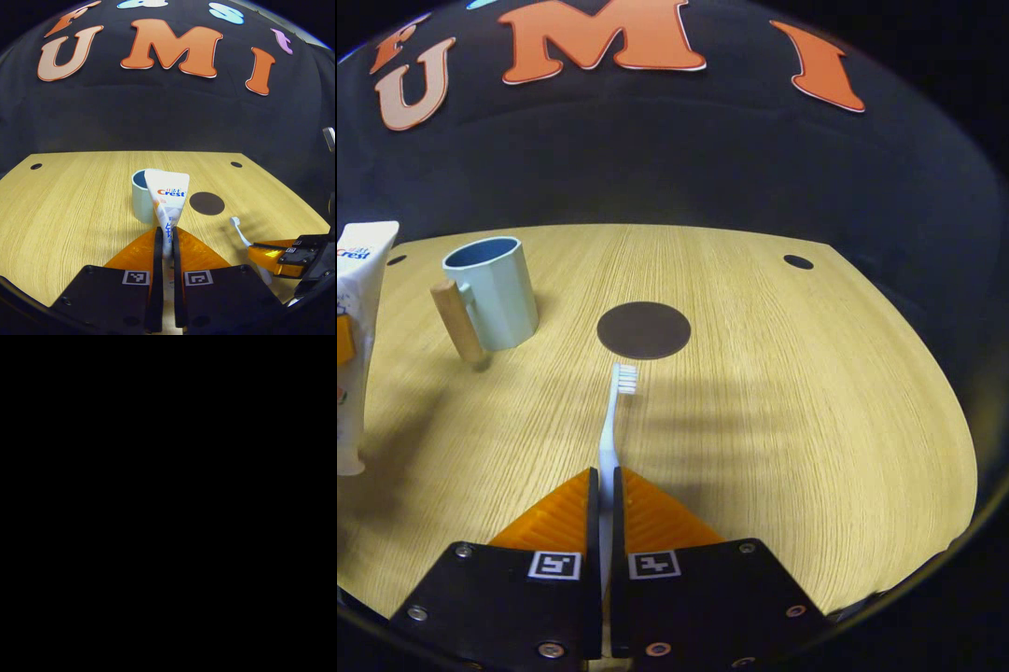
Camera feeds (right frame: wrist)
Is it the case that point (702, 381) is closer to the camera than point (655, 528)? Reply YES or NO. NO
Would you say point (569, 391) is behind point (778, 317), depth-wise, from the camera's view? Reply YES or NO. NO
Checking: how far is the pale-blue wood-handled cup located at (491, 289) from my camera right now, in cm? That's 20.9 cm.
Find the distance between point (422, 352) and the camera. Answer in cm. 23.0 cm.
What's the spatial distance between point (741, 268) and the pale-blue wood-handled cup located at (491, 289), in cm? 32.8 cm
